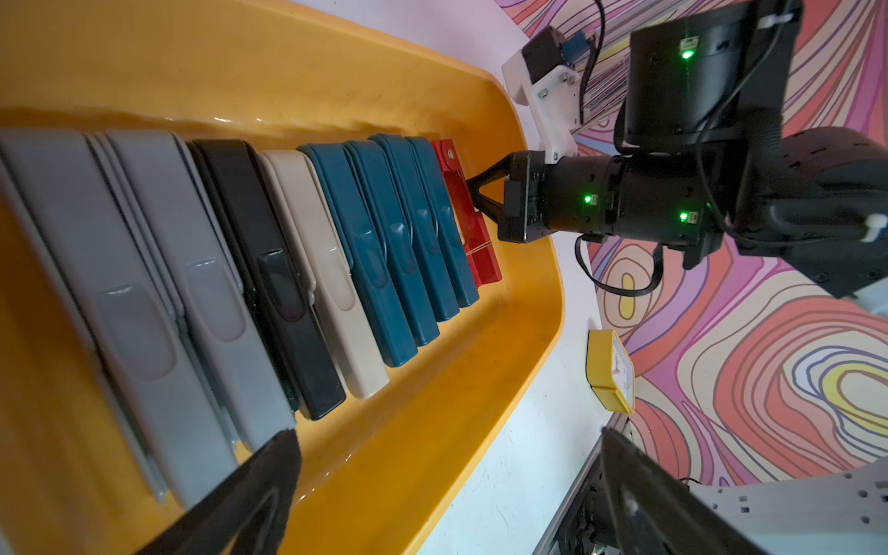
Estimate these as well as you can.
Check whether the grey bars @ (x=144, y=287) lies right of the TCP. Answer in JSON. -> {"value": false}
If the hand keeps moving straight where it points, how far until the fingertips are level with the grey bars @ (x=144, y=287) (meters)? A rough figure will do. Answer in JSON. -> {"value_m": 0.04}
